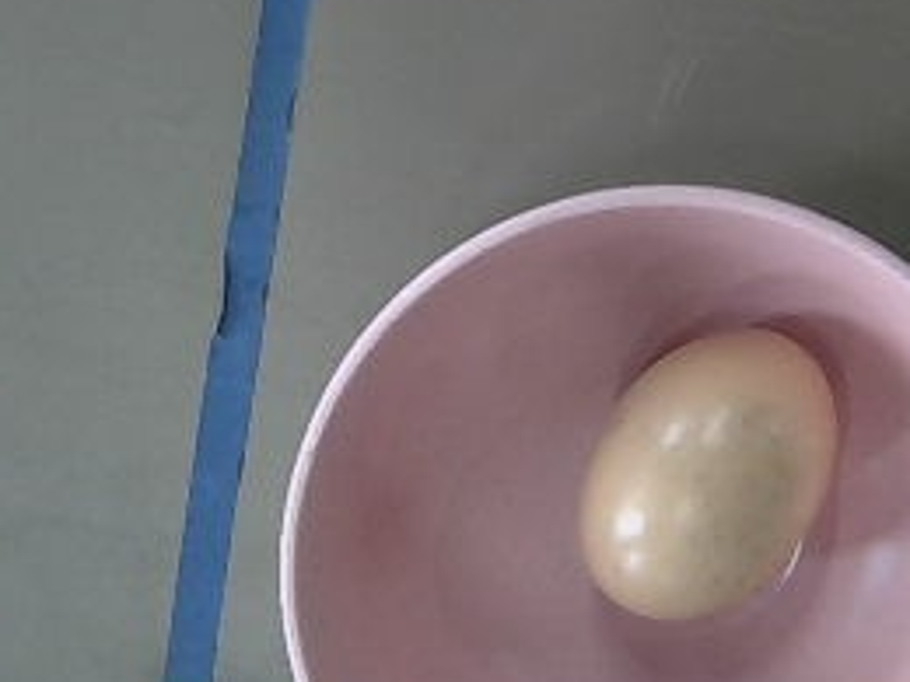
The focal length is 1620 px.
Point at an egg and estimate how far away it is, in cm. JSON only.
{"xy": [719, 452], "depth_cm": 29.7}
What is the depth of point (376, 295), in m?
0.336
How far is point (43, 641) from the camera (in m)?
0.340
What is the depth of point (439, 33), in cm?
33.4
